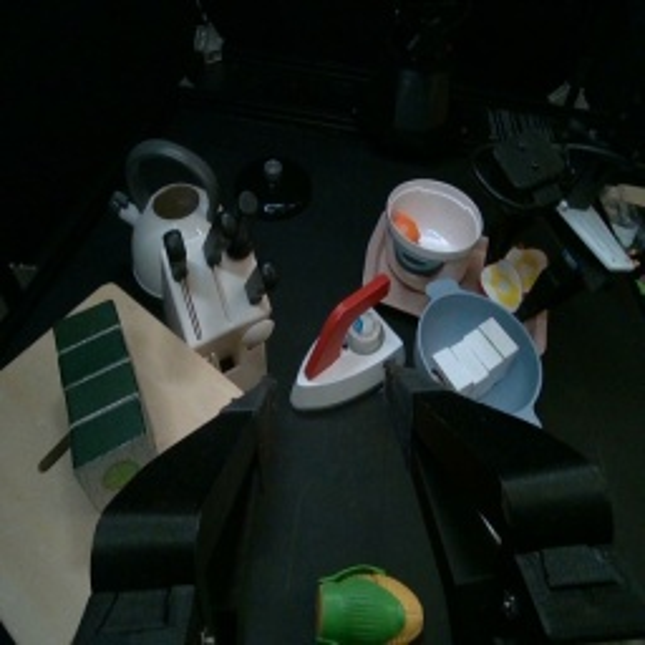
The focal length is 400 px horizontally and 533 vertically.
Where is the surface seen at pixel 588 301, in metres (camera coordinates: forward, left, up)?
(0.494, -0.334, 0.023)

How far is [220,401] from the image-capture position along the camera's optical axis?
0.283 meters

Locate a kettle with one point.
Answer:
(172,190)

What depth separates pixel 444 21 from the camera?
0.556 meters

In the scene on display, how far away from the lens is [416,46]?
0.576m

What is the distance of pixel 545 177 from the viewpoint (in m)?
0.353

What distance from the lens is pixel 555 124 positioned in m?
0.714

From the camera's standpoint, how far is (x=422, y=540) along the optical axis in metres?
0.332

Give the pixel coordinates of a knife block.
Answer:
(217, 280)

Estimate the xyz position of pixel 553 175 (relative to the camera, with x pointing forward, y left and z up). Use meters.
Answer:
(0.356, -0.208, 0.103)

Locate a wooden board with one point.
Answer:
(187, 394)

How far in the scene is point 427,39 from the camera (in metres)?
0.568

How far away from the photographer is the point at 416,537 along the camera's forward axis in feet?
1.093
